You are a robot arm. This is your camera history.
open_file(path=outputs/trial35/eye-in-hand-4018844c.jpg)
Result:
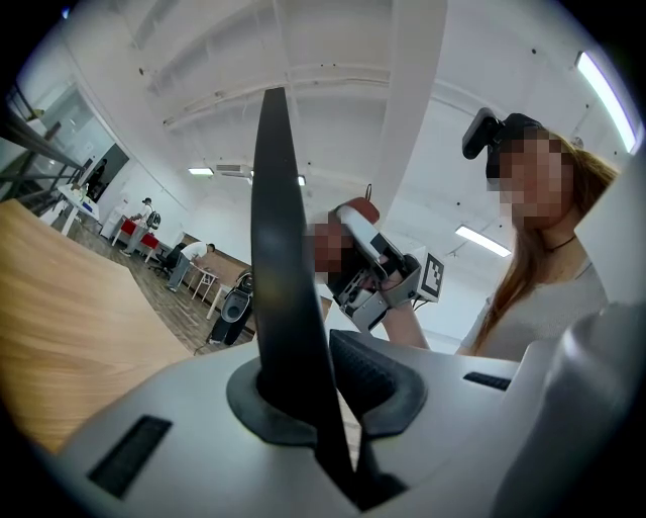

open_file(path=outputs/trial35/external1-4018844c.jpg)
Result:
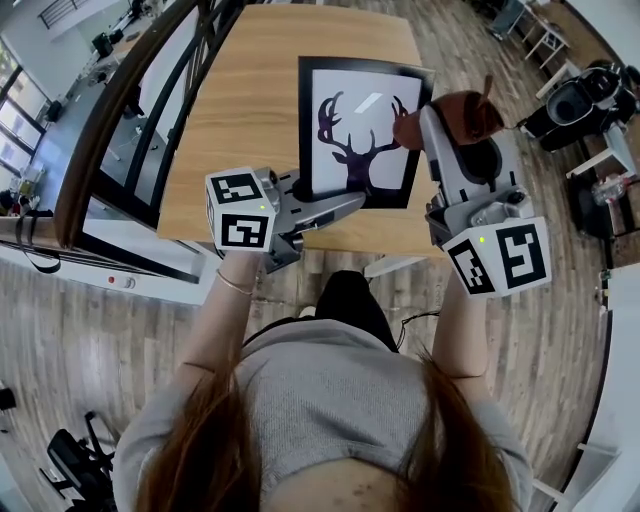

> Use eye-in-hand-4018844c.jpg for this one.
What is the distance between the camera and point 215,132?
Looks like 9.1 feet.
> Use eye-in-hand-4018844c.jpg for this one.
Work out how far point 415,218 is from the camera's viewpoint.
The depth is 10.0 feet.
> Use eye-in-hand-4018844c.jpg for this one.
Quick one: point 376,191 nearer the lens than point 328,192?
Yes
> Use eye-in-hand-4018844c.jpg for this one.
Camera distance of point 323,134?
That's 7.4 feet.
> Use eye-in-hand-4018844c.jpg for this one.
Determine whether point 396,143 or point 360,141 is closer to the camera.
Going with point 396,143.
